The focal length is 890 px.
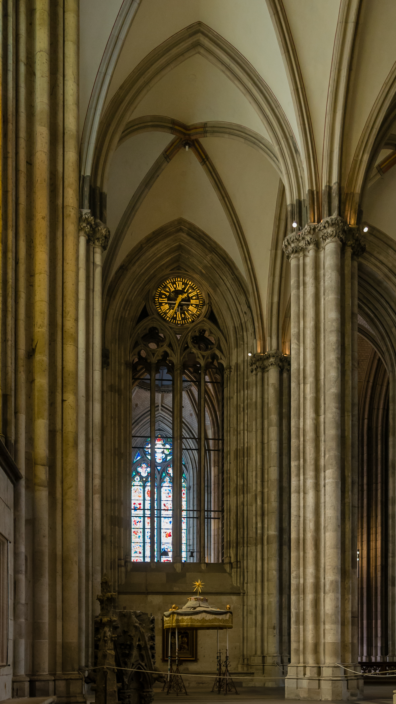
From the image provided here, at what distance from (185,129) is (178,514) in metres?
9.60

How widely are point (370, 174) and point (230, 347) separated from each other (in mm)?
7964

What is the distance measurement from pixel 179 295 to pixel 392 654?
10.7 metres

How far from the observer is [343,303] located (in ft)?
53.3

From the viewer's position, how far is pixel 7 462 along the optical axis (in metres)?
7.33

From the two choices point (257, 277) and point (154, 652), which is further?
point (257, 277)

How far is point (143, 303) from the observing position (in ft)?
78.8

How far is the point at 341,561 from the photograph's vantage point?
1504 centimetres

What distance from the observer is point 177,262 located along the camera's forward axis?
24375 millimetres

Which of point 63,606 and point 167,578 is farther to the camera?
point 167,578

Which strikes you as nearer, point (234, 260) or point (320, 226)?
point (320, 226)

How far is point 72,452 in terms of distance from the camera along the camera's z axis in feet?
31.9

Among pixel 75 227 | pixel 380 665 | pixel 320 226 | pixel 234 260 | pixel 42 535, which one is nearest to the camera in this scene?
pixel 42 535

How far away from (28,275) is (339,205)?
8.87m

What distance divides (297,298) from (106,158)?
4.50m

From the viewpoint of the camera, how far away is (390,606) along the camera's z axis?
22.5 m

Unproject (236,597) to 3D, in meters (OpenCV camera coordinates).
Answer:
(0.96, 6.04, 21.88)

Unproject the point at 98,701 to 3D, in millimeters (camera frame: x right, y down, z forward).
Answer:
(-1150, 4047, 10273)

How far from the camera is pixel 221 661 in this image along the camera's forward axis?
20.8 m

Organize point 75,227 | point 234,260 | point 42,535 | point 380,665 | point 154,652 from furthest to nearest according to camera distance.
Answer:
point 234,260 > point 380,665 > point 154,652 > point 75,227 > point 42,535

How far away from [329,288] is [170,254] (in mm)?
8741

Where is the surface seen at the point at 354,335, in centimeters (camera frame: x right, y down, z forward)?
(285, -30, 1623)

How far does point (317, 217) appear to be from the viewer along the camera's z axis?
54.9ft
